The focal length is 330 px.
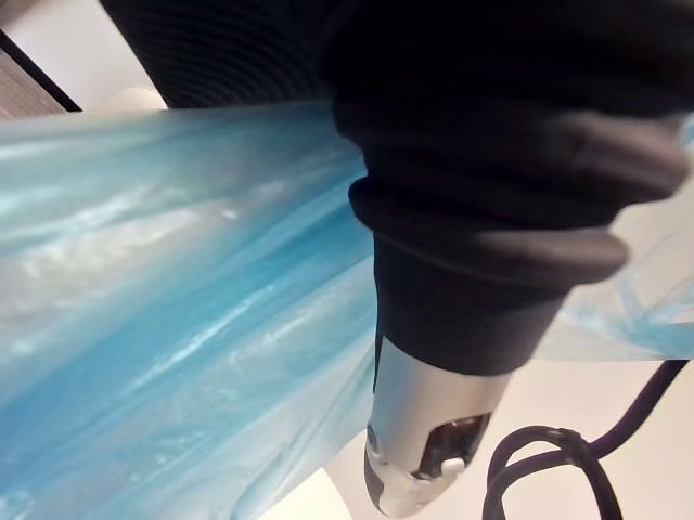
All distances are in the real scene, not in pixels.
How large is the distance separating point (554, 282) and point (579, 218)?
0.062 feet

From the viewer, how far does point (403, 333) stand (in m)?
0.11

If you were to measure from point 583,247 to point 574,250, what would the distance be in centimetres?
1.6

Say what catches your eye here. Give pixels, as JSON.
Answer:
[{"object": "blue bag", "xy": [163, 326]}]

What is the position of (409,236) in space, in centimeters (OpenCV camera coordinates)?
(1.4, -0.9, 8.3)

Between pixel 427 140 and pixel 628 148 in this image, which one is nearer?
pixel 427 140

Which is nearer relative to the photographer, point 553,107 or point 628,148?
point 553,107

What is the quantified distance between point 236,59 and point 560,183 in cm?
17.2

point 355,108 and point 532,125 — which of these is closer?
point 532,125

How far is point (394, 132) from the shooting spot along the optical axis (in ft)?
0.26

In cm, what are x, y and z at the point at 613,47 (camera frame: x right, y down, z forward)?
(4.8, -4.2, 6.0)

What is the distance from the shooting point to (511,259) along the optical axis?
0.08m

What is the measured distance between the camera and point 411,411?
0.555 ft

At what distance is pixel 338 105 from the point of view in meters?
0.09

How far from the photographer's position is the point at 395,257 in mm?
93

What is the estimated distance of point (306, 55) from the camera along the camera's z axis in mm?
161

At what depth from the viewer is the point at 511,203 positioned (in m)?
0.07

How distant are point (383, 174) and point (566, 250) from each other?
0.05m
